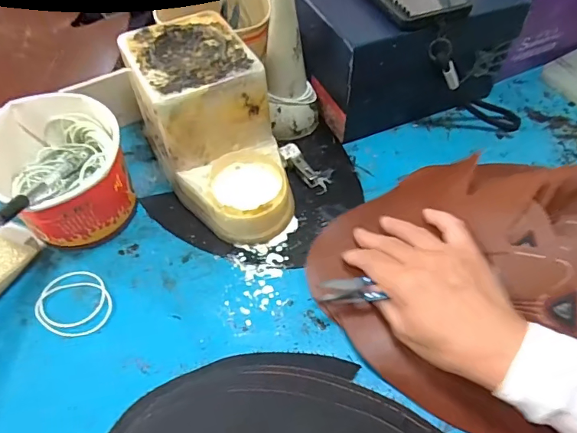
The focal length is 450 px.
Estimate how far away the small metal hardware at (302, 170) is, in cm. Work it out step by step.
Endpoints: (278, 148), (329, 184)
True span ~ 6.4 cm
Span in the image = sqrt((329 - 278)**2 + (184 - 148)**2) = 62 px
Distance from the camera = focal length * true span / span in the image = 450 * 6.4 / 62 = 46.5 cm
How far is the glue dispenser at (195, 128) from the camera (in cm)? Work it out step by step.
Endpoints: (180, 17), (253, 244)
True span ~ 22.1 cm
Span in the image = sqrt((253 - 180)**2 + (244 - 17)**2) = 238 px
Distance from the camera = focal length * true span / span in the image = 450 * 22.1 / 238 = 41.8 cm
